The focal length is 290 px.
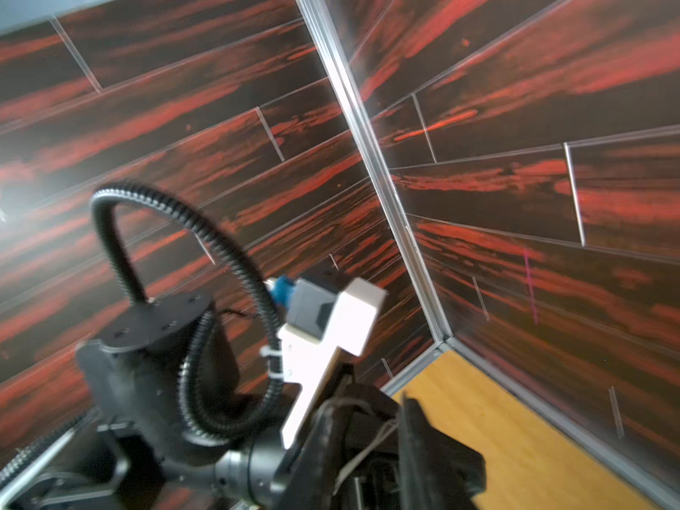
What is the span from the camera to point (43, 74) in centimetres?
52.1

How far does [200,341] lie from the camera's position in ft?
0.535

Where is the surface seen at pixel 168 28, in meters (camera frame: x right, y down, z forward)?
(-0.315, -0.392, 0.556)

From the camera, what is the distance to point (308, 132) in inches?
26.04

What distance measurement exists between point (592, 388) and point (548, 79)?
42.7 centimetres

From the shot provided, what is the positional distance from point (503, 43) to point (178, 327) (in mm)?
369

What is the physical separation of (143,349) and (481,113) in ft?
1.313

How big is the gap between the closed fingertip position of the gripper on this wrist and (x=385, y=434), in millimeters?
63

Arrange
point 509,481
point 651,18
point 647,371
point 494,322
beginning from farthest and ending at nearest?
point 494,322 > point 509,481 > point 647,371 > point 651,18

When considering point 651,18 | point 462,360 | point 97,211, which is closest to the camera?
point 97,211

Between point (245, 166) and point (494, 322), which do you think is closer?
point (494, 322)

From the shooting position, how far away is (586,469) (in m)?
0.430

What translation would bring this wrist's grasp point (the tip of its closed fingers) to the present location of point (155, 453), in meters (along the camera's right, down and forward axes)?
(-0.125, 0.067, 0.097)

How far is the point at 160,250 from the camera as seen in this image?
618mm

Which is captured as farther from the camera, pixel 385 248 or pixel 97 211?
pixel 385 248

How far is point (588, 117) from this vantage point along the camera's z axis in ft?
0.786

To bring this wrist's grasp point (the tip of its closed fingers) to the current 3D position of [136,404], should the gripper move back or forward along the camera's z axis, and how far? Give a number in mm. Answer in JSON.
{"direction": "forward", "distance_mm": 72}

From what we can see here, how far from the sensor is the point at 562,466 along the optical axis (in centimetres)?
45.1

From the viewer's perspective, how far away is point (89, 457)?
19.5cm

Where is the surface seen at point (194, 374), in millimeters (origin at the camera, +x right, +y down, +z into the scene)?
(-79, 61, 164)

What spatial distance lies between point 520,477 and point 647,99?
55.2cm

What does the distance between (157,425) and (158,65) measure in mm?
619

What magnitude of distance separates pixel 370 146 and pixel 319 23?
0.254m

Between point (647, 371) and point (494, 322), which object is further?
point (494, 322)

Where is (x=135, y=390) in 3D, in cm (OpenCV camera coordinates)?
(-10.9, 6.8, 16.4)

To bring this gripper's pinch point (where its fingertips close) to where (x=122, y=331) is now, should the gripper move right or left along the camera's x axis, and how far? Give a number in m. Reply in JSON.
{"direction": "left", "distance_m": 0.127}

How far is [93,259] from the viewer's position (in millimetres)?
587
